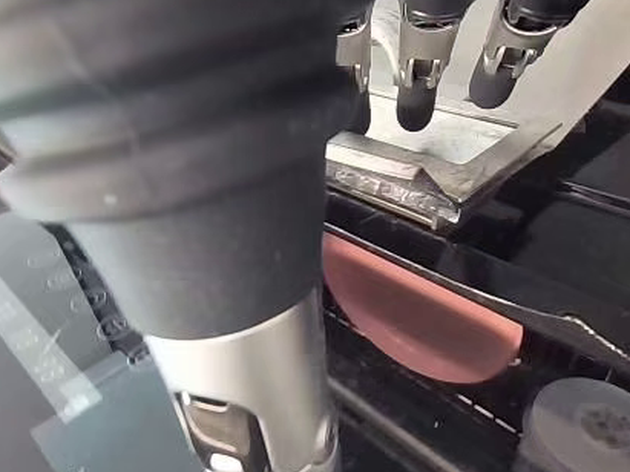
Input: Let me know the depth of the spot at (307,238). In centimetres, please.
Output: 6.4 centimetres
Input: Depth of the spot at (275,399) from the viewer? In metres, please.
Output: 0.068 metres
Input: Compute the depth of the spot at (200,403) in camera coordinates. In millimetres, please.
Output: 67 millimetres
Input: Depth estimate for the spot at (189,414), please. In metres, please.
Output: 0.069 metres
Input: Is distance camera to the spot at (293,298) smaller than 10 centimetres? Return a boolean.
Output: true
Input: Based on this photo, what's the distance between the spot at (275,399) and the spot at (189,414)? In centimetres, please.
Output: 1.4 centimetres
